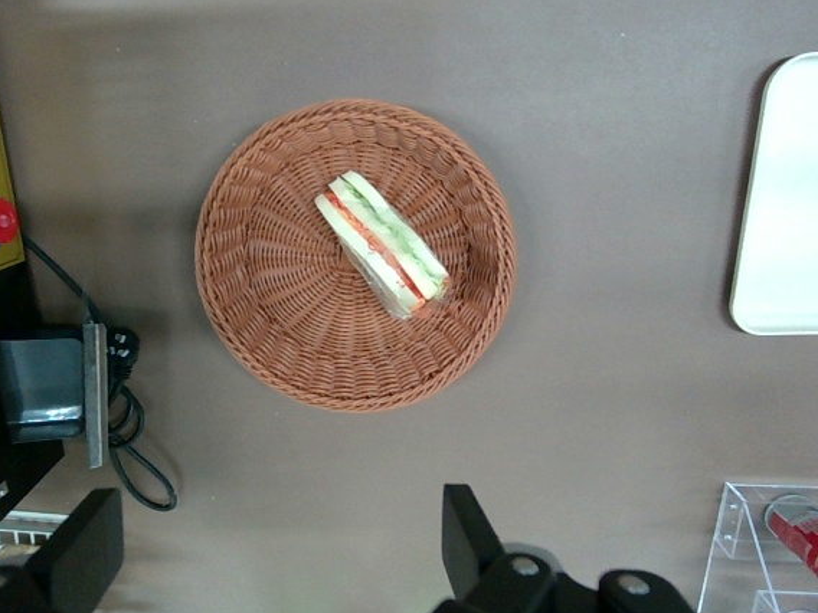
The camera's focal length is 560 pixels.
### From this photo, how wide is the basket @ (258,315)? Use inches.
~11 in.

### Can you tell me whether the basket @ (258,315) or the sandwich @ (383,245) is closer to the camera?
The sandwich.

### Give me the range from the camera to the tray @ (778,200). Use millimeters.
~523 mm.

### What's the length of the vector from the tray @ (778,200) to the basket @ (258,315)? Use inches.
~20 in.

